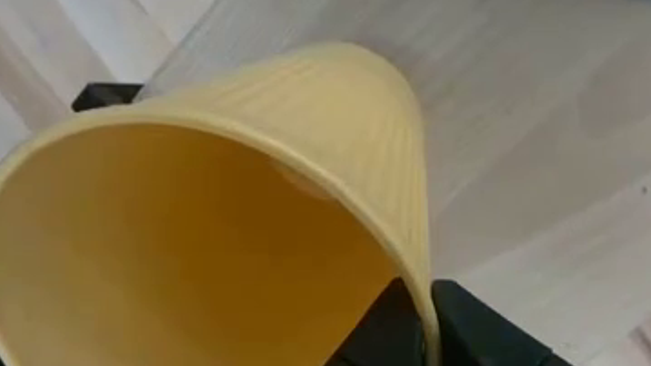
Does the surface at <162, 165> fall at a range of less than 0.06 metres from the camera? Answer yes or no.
No.
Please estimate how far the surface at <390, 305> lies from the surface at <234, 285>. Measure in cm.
7.7 centimetres
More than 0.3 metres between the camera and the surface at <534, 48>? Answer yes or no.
No.
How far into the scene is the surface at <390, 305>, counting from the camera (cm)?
Around 9.1 centimetres.
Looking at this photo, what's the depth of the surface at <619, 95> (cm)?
That's 19.6 centimetres.
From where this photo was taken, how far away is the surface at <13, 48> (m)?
Looks like 0.432 metres.
